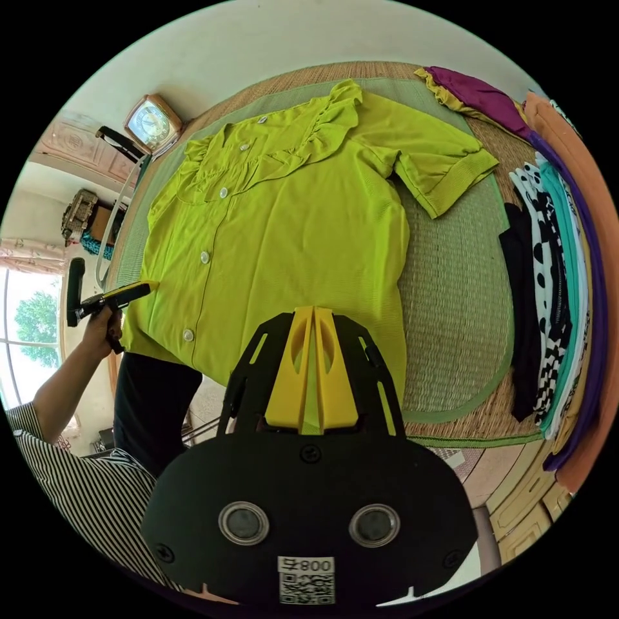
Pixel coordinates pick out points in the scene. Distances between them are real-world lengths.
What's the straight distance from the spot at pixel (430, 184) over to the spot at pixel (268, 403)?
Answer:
approx. 0.226 metres
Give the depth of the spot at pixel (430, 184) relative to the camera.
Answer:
approx. 0.131 metres
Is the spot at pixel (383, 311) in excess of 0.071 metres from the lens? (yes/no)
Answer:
yes
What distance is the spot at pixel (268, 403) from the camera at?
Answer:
approx. 0.063 metres
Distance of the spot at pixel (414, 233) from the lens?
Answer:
approx. 0.151 metres
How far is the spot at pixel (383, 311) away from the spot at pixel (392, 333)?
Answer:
approx. 0.020 metres
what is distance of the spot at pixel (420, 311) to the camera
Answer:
approx. 0.145 metres
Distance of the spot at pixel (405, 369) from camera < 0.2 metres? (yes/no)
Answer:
yes
